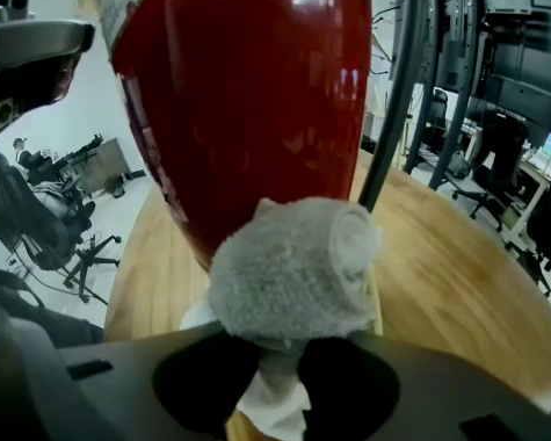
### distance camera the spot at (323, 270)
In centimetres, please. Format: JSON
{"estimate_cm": 7.0}

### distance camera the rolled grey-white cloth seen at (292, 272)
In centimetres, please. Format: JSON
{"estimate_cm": 7.1}

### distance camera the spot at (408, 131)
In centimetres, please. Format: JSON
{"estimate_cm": 141.7}

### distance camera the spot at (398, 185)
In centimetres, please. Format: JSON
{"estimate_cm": 31.9}

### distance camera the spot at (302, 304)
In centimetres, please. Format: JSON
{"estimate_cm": 7.0}

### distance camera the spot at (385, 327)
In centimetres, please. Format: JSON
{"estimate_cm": 13.3}

